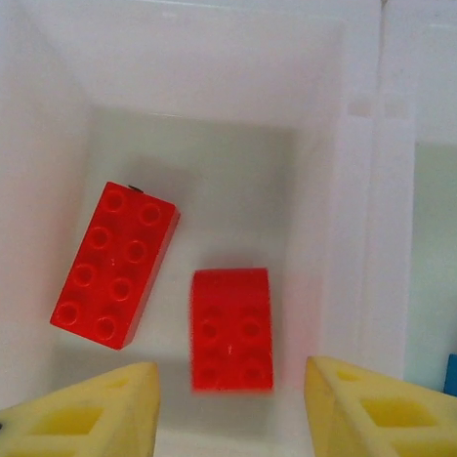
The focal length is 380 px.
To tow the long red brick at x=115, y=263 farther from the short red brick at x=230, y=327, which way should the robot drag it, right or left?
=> Left
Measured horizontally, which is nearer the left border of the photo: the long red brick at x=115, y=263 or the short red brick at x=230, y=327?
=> The long red brick
